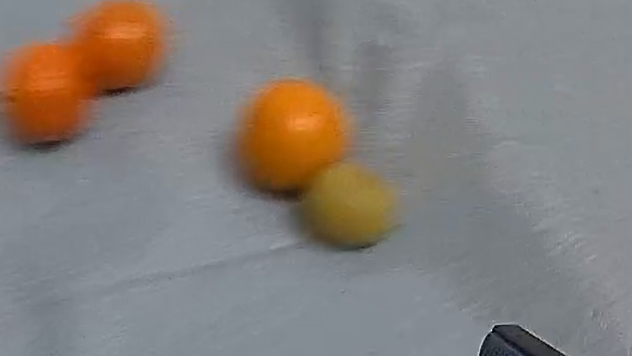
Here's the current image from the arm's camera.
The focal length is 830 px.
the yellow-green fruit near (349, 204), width That'd be about 3.1 centimetres.
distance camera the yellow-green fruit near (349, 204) That's 27.1 centimetres.
